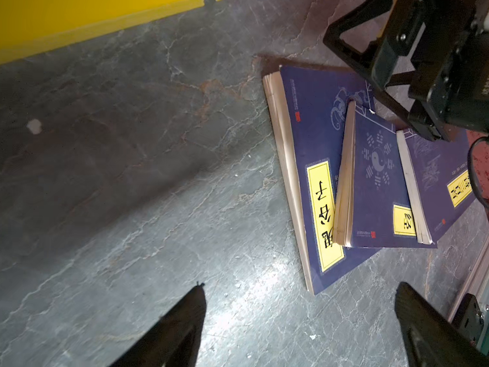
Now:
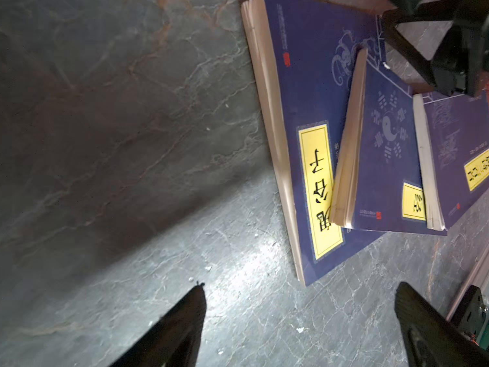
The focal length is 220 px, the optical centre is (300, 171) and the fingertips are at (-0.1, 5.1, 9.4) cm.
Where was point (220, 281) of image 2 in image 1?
[247, 296]
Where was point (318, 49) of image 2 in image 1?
[320, 105]
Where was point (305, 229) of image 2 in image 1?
[313, 246]
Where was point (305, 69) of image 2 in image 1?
[311, 121]
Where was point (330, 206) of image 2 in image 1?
[333, 227]
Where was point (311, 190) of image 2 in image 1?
[317, 213]
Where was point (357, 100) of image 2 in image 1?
[349, 143]
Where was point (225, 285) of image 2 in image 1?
[251, 299]
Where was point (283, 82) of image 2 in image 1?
[295, 132]
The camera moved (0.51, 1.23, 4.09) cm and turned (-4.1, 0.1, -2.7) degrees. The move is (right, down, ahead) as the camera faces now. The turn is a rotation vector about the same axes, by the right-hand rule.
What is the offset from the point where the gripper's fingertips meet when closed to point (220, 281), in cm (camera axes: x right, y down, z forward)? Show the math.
In image 1: (247, 296)
Lens distortion: small
Without the rotation = (247, 296) rotated by (4.1, -0.1, 2.7) degrees = (243, 274)
Parallax in x = 243 - 220 = 23 px
Pixels from centre = 243 - 300 = -57 px
Depth = (focal length * move right - pixels from centre * move ahead) / parallax = (220 * 0.51 - (-57) * 4.09) / 23 = (112.2 - (-233.13)) / 23 = 345.33 / 23 = 15.0 cm
Right of the camera: about -5.5 cm
Down from the camera: about 7.1 cm
From the fingertips = (right, down, depth) - fingertips = (-5.5, 7.1, 15.0) - (-0.1, 5.1, 9.4) = (-5.4, 2.0, 5.6) cm
If I closed now, would that point be between the fingertips? no
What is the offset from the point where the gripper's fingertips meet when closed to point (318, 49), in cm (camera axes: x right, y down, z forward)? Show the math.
In image 1: (320, 105)
Lens distortion: small
Without the rotation = (320, 105) rotated by (4.1, -0.1, 2.7) degrees = (324, 88)
Parallax in y = 88 - 49 = 39 px
Pixels from centre = 88 - 171 = -83 px
Depth = (focal length * move down - pixels from centre * move ahead) / parallax = (220 * 1.23 - (-83) * 4.09) / 39 = (270.6 - (-339.47)) / 39 = 610.07 / 39 = 15.6 cm
Right of the camera: about 1.3 cm
Down from the camera: about -8.1 cm
From the fingertips = (right, down, depth) - fingertips = (1.3, -8.1, 15.6) - (-0.1, 5.1, 9.4) = (1.4, -13.2, 6.2) cm
If I closed now, would that point be between the fingertips? no
